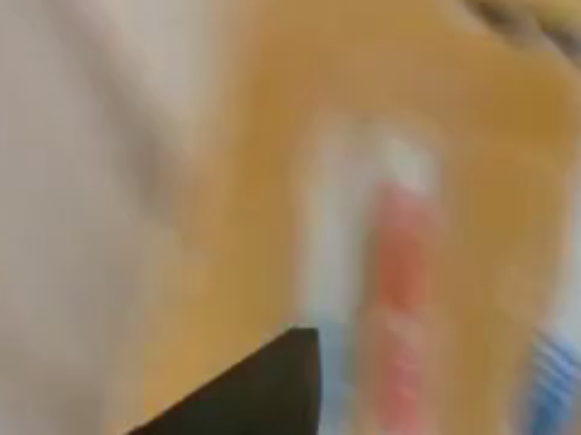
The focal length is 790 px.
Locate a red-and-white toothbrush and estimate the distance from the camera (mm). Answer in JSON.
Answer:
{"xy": [397, 331], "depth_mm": 222}

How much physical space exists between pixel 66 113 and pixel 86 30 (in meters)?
0.024

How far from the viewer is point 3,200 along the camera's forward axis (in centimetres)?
22.4

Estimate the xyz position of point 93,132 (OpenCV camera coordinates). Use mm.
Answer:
(-53, -24, 229)

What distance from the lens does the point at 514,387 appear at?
0.219 m

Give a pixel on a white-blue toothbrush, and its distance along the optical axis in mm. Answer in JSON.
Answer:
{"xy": [574, 331], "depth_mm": 203}

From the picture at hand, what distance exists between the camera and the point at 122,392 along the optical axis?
221 millimetres

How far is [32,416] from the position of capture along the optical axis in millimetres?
218

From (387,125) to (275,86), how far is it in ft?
0.114

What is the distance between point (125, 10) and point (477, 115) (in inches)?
4.18

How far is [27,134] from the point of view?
226 mm

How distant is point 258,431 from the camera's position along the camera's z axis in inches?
3.07

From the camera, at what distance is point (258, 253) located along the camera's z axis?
0.227 meters

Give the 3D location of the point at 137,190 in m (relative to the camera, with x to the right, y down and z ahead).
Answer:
(-0.041, -0.008, 0.228)

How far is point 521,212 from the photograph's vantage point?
0.231 metres

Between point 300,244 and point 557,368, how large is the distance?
7.9cm
